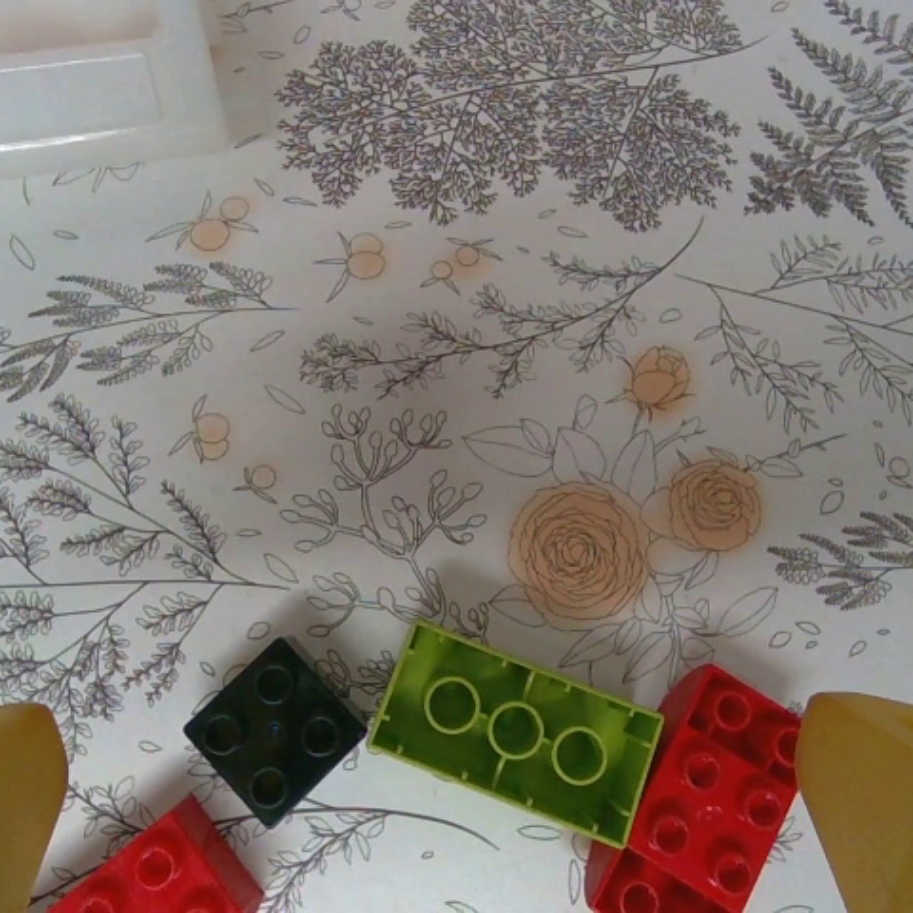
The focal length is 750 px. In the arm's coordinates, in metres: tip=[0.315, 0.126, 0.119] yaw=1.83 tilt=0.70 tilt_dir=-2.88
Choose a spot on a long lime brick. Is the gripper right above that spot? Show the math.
Long lime brick: at (470, 714)
Where the gripper would land: (428, 697)
Gap right in the image ≈ 0.009 m
Gap up in the image ≈ -0.004 m
Image right, in the arm's axes = (cos(yaw), sin(yaw)) = (cos(1.83), sin(1.83)) = (-0.256, 0.967)
Image up, in the arm's axes = (-sin(yaw), cos(yaw)) = (-0.967, -0.256)
Move = gap right · image right + gap up · image up = 0.009 · (-0.256, 0.967) + (-0.004) · (-0.967, -0.256) = (0.002, 0.010) m
New position = tip + move = (0.315, 0.126) + (0.002, 0.010) = (0.317, 0.136) m
Length of the move = √(0.002² + 0.010²) = 0.010 m
Lined up (within 0.02 m)? 0.010 < 0.02, so yes
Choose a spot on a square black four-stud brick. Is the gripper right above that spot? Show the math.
Square black four-stud brick: at (276, 731)
Where the gripper would land: (428, 697)
Gap right in the image ≈ -0.036 m
Gap up in the image ≈ -0.007 m
Image right, in the arm's axes = (cos(yaw), sin(yaw)) = (cos(1.83), sin(1.83)) = (-0.256, 0.967)
Image up, in the arm's axes = (-sin(yaw), cos(yaw)) = (-0.967, -0.256)
Move = gap right · image right + gap up · image up = -0.036 · (-0.256, 0.967) + (-0.007) · (-0.967, -0.256) = (0.016, -0.033) m
New position = tip + move = (0.315, 0.126) + (0.016, -0.033) = (0.331, 0.093) m
Length of the move = √(0.016² + (-0.033)²) = 0.037 m
Lined up (within 0.02 m)? 0.037 ≥ 0.02, so no
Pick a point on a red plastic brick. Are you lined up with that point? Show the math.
Red plastic brick: at (719, 788)
Where the gripper would land: (428, 697)
Gap right in the image ≈ 0.069 m
Gap up in the image ≈ -0.022 m
Image right, in the arm's axes = (cos(yaw), sin(yaw)) = (cos(1.83), sin(1.83)) = (-0.256, 0.967)
Image up, in the arm's axes = (-sin(yaw), cos(yaw)) = (-0.967, -0.256)
Move = gap right · image right + gap up · image up = 0.069 · (-0.256, 0.967) + (-0.022) · (-0.967, -0.256) = (0.004, 0.072) m
New position = tip + move = (0.315, 0.126) + (0.004, 0.072) = (0.319, 0.198) m
Length of the move = √(0.004² + 0.072²) = 0.072 m
Lined up (within 0.02 m)? 0.072 ≥ 0.02, so no
